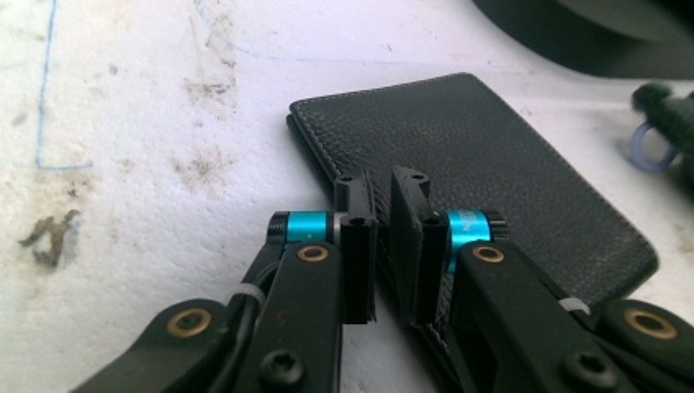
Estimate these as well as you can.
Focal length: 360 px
the black wallet at (482,172) depth value: 13 centimetres
pixel (315,92) depth value: 15 centimetres
pixel (223,92) depth value: 14 centimetres
pixel (421,316) depth value: 9 centimetres
pixel (2,133) depth value: 11 centimetres
pixel (657,61) depth value: 24 centimetres
